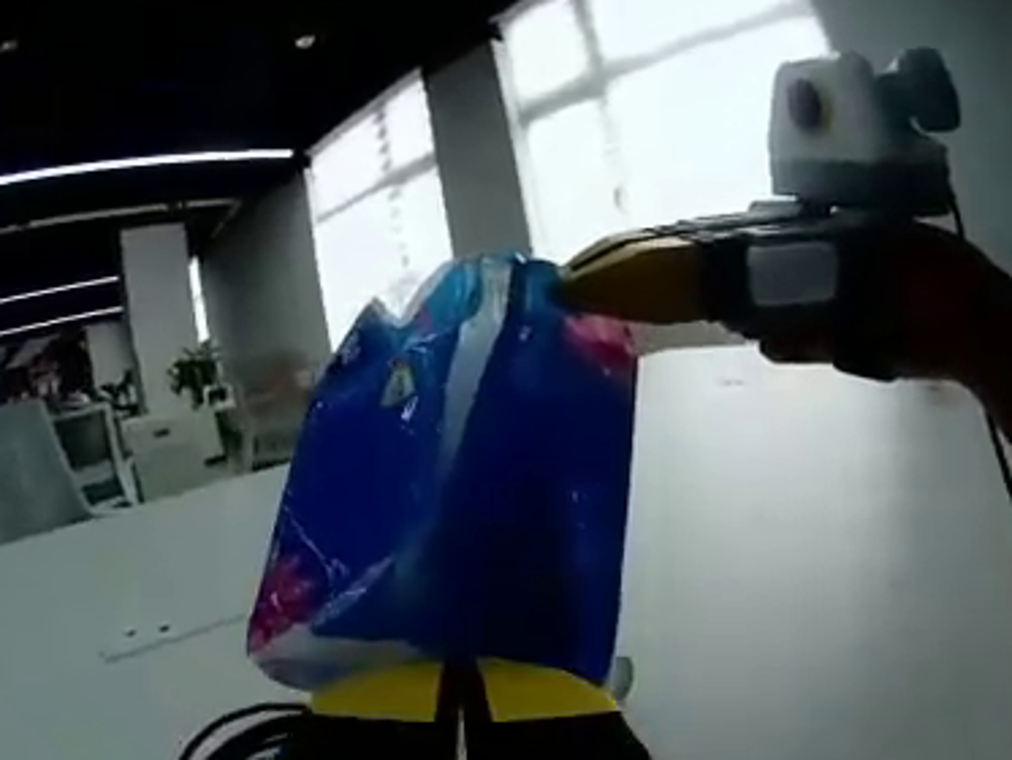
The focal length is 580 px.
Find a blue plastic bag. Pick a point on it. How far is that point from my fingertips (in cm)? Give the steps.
Where the fingertips would meet: pixel (463, 611), depth ~ 12.4 cm
Blue plastic bag: pixel (459, 481), depth ~ 12.7 cm
Forward = object depth - fingertip depth = 12.7 - 12.4 = 0.3 cm
Right of the fingertips ~ -0.1 cm
Down from the fingertips ~ -3.0 cm
Distance = sqrt(forward**2 + right**2 + down**2) = sqrt(0.3**2 + (-0.1)**2 + (-3.0)**2) = 3.0 cm
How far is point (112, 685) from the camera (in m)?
0.33
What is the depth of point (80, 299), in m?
4.98
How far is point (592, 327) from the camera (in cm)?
17.3
